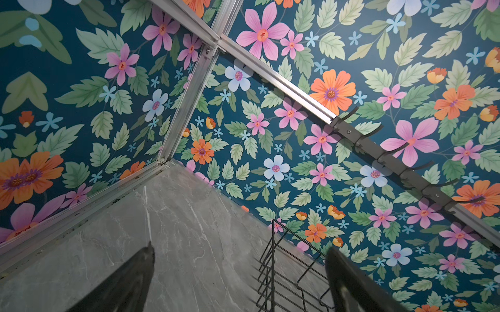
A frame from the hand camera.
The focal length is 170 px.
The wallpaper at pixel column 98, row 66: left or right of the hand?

Left

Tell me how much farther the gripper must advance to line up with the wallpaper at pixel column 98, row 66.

9.7 inches

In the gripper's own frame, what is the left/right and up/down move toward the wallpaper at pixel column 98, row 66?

8.6 inches to the left, then 3.4 inches up

